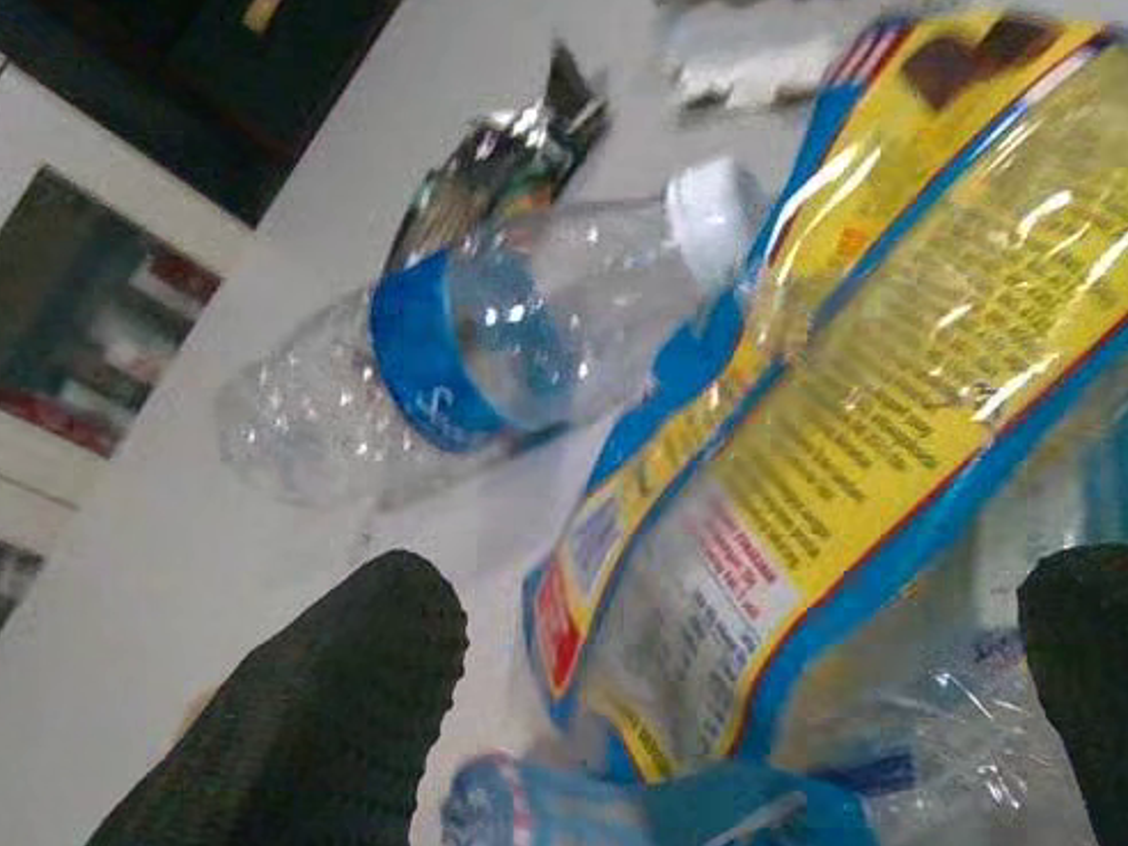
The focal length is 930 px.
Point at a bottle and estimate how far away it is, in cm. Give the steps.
Location: (519, 333)
Edges: (458, 246), (540, 435)
Span in the image = √((540 - 458)² + (435 - 246)²) = 206 px
True span ≈ 4.8 cm
Depth = focal length × true span / span in the image = 930 × 4.8 / 206 = 21.7 cm
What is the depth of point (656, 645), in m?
0.14
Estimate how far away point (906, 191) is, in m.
0.14
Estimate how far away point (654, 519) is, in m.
0.15
